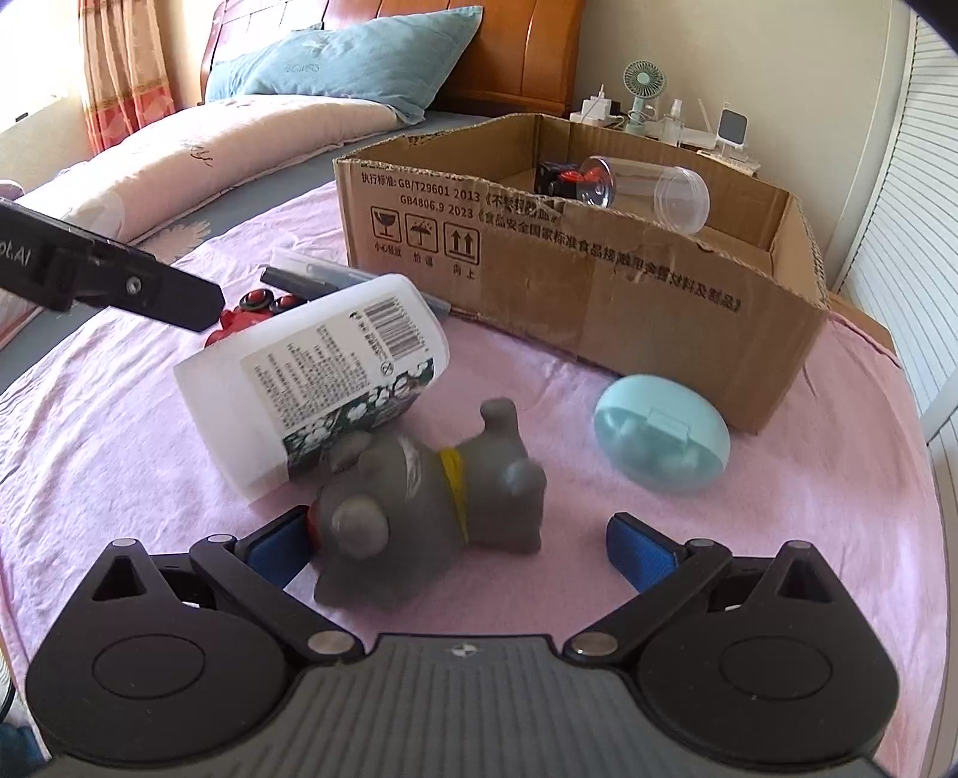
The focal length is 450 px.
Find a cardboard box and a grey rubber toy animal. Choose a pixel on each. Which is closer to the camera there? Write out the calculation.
Cardboard box: pixel (723, 312), depth ~ 14.9 cm
Grey rubber toy animal: pixel (397, 511), depth ~ 10.5 cm
Compare the depths: 10.5 < 14.9
Closer to the camera: grey rubber toy animal
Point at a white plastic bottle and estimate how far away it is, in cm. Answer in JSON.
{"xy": [340, 363], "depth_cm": 12.4}
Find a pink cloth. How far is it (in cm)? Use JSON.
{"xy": [105, 458], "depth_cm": 16.5}
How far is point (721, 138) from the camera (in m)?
0.720
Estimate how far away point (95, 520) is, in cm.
14.2
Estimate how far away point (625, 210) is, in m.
0.268
